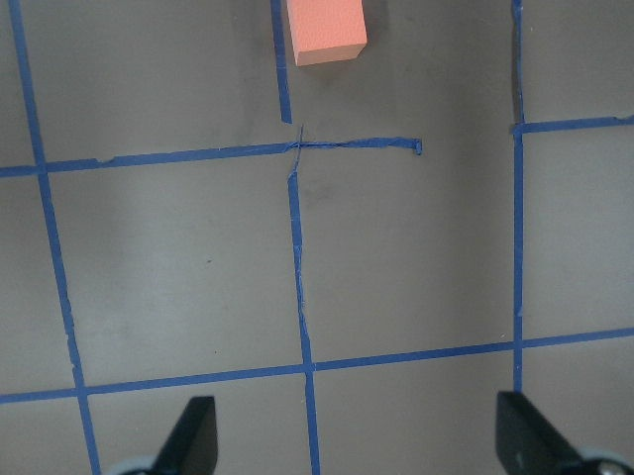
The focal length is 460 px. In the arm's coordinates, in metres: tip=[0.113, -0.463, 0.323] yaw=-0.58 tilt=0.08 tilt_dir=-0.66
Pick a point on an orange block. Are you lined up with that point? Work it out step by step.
Orange block: at (327, 27)
Spot straight below the gripper: (309, 260)
Offset right in the image ~ 0.017 m
Offset up in the image ~ 0.211 m
Image right, in the arm's axes = (cos(yaw), sin(yaw)) = (cos(-0.58), sin(-0.58)) = (0.836, -0.548)
Image up, in the arm's axes = (-sin(yaw), cos(yaw)) = (0.548, 0.836)
Move = offset right * image right + offset up * image up = 0.017 * (0.836, -0.548) + 0.211 * (0.548, 0.836) = (0.130, 0.167) m
Target = tip + move = (0.113, -0.463) + (0.130, 0.167) = (0.243, -0.296) m
Distance to move = sqrt(0.130**2 + 0.167**2) = 0.212 m
Lined up (within 0.02 m)? 0.212 >= 0.02, so no
